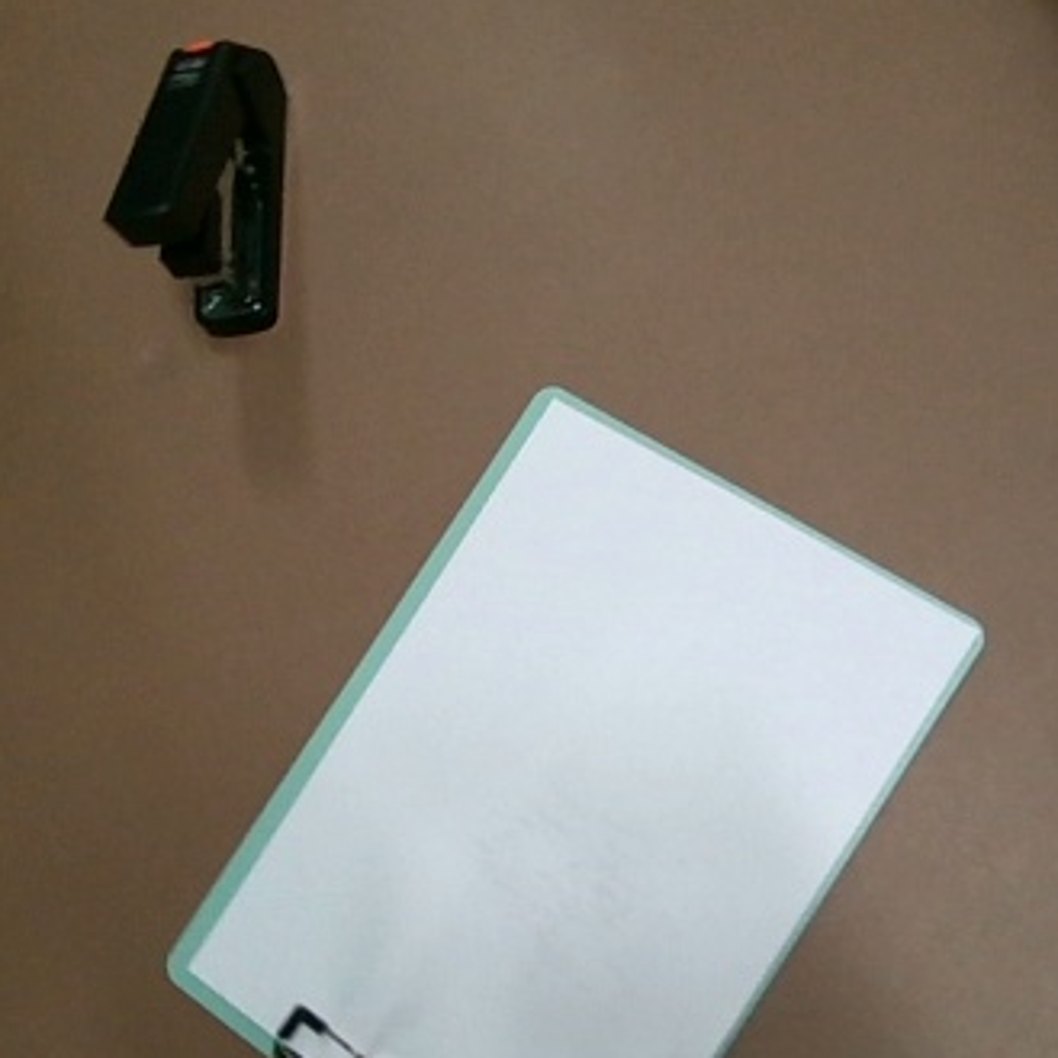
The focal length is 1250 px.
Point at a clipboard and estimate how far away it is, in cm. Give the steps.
Position in the image: (564, 824)
Edges: (349, 683), (778, 960)
Apparent size = √((778 - 349)² + (960 - 683)²) = 511 px
Physical size ≈ 21.9 cm
Depth = focal length × physical size / apparent size = 1250 × 21.9 / 511 = 53.6 cm
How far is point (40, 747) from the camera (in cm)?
57.4
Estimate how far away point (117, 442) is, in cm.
59.6
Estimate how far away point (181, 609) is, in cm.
57.2
